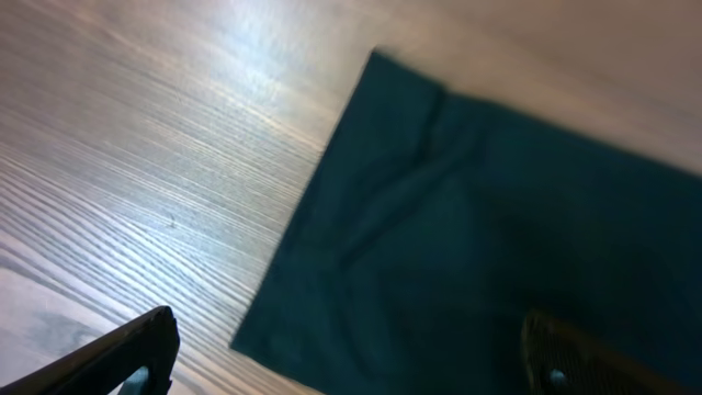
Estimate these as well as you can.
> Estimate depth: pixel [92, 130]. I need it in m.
0.281 m
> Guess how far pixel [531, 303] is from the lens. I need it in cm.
28.1 cm
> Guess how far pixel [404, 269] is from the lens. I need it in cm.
28.3 cm
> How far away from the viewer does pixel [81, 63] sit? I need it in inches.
10.7 in
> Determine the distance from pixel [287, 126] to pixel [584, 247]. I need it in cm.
24.4 cm
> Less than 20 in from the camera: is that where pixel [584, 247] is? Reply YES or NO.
YES
